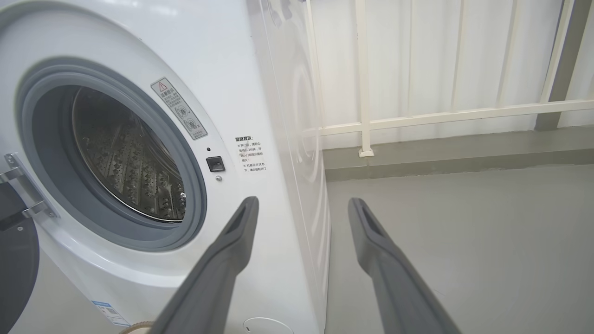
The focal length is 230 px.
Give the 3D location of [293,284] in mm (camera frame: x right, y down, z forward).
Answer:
(-4, 171, 386)

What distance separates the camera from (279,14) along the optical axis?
0.276 meters

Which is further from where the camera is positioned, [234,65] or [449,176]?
[449,176]

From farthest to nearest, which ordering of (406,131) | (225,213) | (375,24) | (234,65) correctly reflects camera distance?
(406,131)
(375,24)
(225,213)
(234,65)

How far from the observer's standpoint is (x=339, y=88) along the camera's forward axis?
111.4 centimetres

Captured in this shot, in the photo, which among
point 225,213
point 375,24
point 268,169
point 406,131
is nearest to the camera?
point 268,169

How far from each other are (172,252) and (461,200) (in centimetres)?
97.3

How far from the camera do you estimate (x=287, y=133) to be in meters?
0.304

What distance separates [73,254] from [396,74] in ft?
4.224

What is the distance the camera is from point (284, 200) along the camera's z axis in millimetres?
304

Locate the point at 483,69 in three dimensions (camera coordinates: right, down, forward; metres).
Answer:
(0.819, -0.500, 0.955)

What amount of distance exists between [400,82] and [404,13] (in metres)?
0.273

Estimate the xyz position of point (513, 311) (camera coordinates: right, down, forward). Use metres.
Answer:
(0.498, 0.289, 0.489)

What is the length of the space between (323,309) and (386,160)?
831 millimetres

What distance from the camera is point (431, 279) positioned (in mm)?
597

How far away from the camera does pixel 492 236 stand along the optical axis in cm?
68.5

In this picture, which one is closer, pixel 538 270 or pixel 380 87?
pixel 538 270

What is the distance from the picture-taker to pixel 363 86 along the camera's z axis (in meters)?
1.049

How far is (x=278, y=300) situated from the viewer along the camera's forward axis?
16.40 inches

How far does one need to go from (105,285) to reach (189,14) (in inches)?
23.25

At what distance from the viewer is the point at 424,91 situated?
1.054 m

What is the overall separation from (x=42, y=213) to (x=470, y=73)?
148.4 centimetres

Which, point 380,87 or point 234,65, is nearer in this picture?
point 234,65
